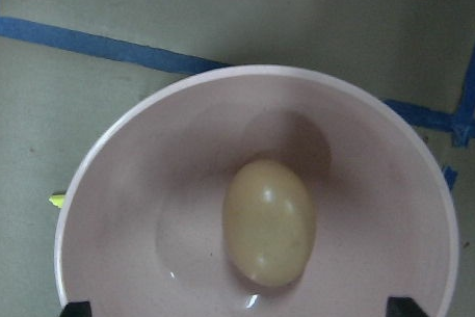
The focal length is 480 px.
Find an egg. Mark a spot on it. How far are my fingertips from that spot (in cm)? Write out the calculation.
Where the fingertips would meet: at (235, 312), depth ≈ 16.0 cm
Egg: at (268, 205), depth ≈ 21.2 cm
Forward = object depth - fingertip depth = 21.2 - 16.0 = 5.2 cm
Right of the fingertips ≈ 1.8 cm
Down from the fingertips ≈ -2.8 cm
Total distance = √(forward² + right² + down²) = √(5.2² + 1.8² + (-2.8)²) = 6.2 cm
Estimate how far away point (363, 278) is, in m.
0.221
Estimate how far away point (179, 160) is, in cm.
23.2
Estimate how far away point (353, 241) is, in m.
0.227
